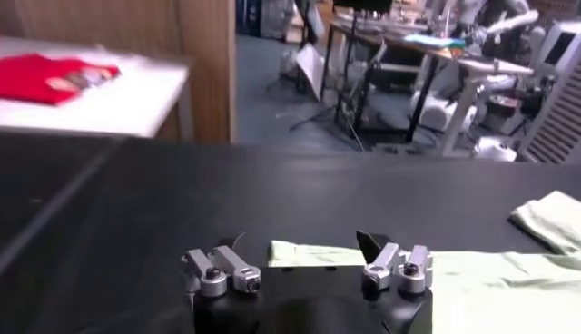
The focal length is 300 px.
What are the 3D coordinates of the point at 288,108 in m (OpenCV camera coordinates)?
(-0.029, -0.577, 2.905)

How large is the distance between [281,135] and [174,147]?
6.382 ft

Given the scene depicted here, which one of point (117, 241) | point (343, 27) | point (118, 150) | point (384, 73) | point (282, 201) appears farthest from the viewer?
point (384, 73)

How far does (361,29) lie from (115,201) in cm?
244.8

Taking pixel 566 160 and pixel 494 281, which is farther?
pixel 566 160

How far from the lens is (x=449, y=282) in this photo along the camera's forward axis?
0.300m

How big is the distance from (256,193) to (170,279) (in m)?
0.151

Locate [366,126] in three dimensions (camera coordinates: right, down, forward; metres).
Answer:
(0.671, -0.368, 2.664)

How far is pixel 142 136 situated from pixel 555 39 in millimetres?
2080

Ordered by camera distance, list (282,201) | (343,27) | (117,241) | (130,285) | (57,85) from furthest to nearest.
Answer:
(343,27) → (57,85) → (282,201) → (117,241) → (130,285)

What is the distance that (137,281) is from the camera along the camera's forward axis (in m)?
0.264

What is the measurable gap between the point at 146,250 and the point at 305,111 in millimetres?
2674

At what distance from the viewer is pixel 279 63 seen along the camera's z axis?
14.353ft

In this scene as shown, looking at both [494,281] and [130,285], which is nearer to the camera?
[130,285]

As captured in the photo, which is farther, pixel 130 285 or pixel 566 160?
pixel 566 160

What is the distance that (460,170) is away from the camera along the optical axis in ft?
1.651

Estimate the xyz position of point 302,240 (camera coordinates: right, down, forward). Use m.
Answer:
(0.013, 0.081, 0.329)

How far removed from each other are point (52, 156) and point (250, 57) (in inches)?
173.87

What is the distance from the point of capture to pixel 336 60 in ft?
11.424

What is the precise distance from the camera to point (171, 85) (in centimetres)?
73.5

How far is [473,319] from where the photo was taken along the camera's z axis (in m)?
0.268

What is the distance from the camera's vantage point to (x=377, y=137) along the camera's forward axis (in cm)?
246.3

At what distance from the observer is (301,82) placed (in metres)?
3.410
